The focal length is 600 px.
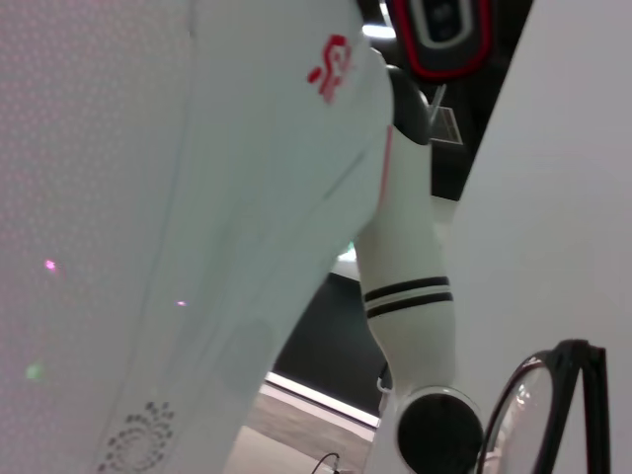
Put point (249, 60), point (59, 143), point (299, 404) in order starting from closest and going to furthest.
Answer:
point (59, 143), point (249, 60), point (299, 404)

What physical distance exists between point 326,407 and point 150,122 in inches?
118.12

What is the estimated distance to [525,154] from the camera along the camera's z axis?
2.601 feet

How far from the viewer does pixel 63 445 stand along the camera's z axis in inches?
7.84

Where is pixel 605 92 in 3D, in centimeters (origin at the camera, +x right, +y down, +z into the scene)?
(36.3, -18.9, 77.7)

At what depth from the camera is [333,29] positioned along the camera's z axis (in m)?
0.244

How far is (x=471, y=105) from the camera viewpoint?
262.6 centimetres

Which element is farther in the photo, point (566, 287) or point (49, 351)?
point (566, 287)

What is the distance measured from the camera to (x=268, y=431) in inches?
105.52

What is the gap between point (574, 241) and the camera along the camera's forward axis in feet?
2.447

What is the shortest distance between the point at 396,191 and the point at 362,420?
2.766m

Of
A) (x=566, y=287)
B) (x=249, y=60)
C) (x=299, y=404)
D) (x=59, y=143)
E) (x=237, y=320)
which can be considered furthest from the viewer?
(x=299, y=404)

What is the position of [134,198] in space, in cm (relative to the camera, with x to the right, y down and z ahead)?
(-5.9, -1.3, 18.9)

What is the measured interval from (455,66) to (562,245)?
51.9cm

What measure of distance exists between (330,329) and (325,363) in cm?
18.8

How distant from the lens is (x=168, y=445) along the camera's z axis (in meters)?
0.253

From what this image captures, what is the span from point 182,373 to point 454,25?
7.91 inches

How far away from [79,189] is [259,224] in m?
0.093

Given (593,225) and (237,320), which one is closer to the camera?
(237,320)

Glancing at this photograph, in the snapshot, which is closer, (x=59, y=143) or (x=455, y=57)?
(x=59, y=143)

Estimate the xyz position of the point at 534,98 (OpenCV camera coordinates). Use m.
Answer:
(0.283, -0.189, 0.808)

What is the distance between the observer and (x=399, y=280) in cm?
43.4

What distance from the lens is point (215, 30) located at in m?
0.193
